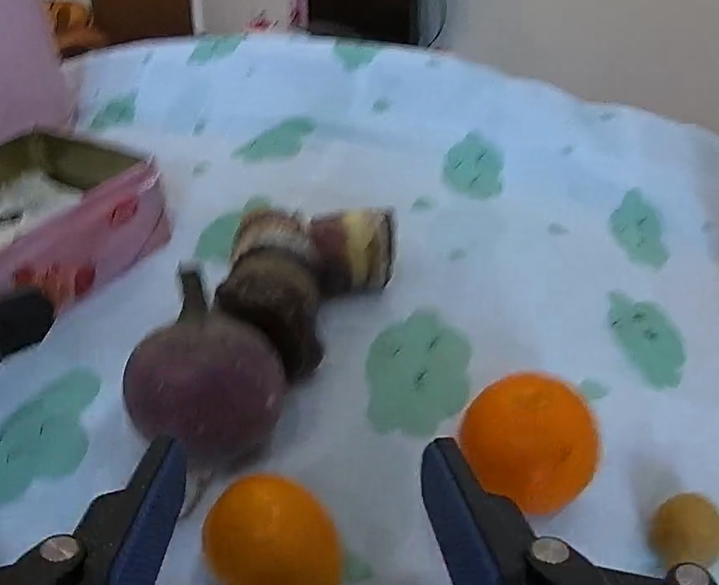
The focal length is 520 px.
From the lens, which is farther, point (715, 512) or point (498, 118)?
point (498, 118)

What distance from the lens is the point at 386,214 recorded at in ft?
0.755

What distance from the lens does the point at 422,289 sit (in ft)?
0.799

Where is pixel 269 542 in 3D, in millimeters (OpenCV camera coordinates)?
(-21, 61, 114)

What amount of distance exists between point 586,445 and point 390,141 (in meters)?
0.273

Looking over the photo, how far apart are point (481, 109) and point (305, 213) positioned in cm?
16.3

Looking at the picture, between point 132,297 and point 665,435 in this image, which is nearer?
point 665,435

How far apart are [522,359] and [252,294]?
0.115m

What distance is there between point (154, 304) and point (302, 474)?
0.113 m

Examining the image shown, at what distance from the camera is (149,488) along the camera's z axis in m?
0.086

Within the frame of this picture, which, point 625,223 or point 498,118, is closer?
point 625,223

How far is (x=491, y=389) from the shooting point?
0.160 m

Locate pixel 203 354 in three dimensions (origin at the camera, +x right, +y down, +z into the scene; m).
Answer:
(-0.045, 0.018, 0.142)

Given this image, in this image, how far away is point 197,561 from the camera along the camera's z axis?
0.133 metres

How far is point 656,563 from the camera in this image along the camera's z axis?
136mm

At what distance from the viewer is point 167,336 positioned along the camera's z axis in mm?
147

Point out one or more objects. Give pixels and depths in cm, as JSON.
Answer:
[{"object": "small yellow-brown fruit", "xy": [688, 531], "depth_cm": 12.6}]

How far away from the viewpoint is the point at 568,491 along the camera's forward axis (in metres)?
0.138
